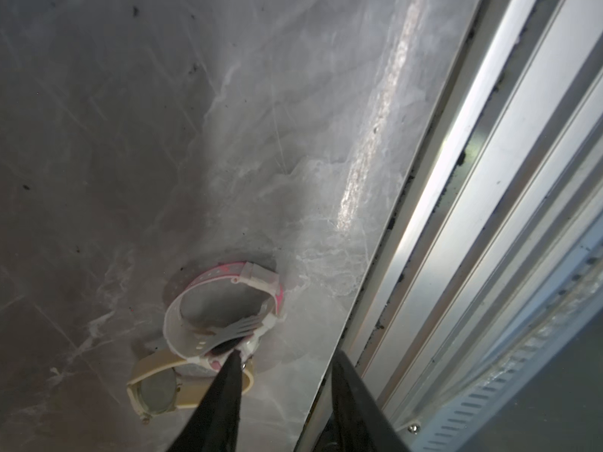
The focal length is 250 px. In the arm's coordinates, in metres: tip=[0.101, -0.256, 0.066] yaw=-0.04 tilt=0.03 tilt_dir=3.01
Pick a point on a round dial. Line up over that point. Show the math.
Round dial: at (155, 393)
Spot straight below the gripper: (292, 271)
Error right in the image ≈ -0.088 m
Error up in the image ≈ -0.080 m
Image right, in the arm's axes = (cos(yaw), sin(yaw)) = (cos(-0.04), sin(-0.04)) = (0.999, -0.040)
Image up, in the arm's axes = (-sin(yaw), cos(yaw)) = (0.040, 0.999)
Move = error right · image right + error up · image up = -0.088 · (0.999, -0.040) + (-0.080) · (0.040, 0.999) = (-0.091, -0.076) m
Goal = tip + move = (0.101, -0.256) + (-0.091, -0.076) = (0.010, -0.332) m
Length of the move = √((-0.091)² + (-0.076)²) = 0.119 m
Lined up before the move (within 0.02 m)? 0.119 ≥ 0.02, so no
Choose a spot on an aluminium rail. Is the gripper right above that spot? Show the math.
Aluminium rail: at (444, 235)
Spot straight below the gripper: (292, 271)
Error right in the image ≈ 0.081 m
Error up in the image ≈ 0.021 m
Image right, in the arm's axes = (cos(yaw), sin(yaw)) = (cos(-0.04), sin(-0.04)) = (0.999, -0.040)
Image up, in the arm's axes = (-sin(yaw), cos(yaw)) = (0.040, 0.999)
Move = error right · image right + error up · image up = 0.081 · (0.999, -0.040) + 0.021 · (0.040, 0.999) = (0.082, 0.018) m
Goal = tip + move = (0.101, -0.256) + (0.082, 0.018) = (0.183, -0.238) m
Length of the move = √(0.082² + 0.018²) = 0.084 m
Lined up (within 0.02 m)? 0.084 ≥ 0.02, so no
